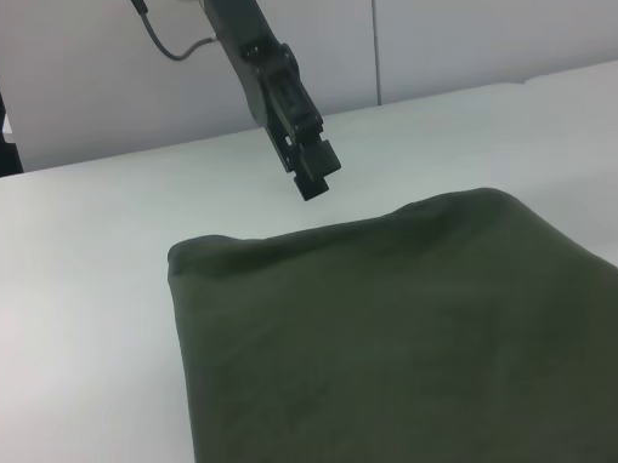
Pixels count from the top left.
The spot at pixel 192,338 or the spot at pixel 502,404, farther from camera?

the spot at pixel 192,338

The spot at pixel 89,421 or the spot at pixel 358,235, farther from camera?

the spot at pixel 358,235

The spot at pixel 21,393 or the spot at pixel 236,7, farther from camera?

the spot at pixel 236,7

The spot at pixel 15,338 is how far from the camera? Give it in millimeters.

about 445 mm

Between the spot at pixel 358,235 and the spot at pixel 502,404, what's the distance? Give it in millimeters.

about 186 mm

